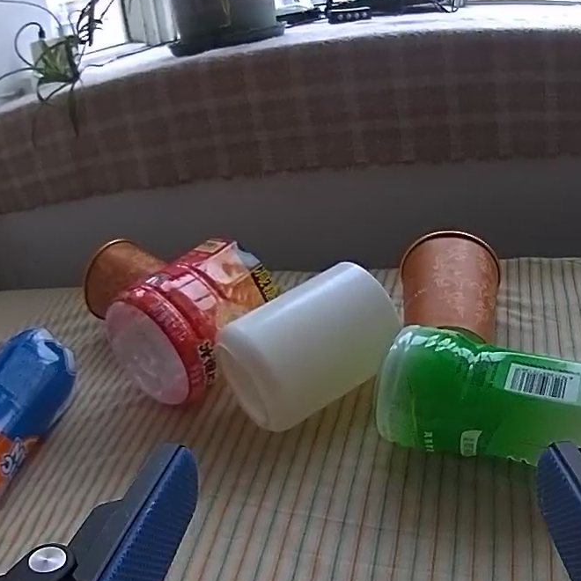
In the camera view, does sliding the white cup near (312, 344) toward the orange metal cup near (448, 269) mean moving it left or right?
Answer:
right
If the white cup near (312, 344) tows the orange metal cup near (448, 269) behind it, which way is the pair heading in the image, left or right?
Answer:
left
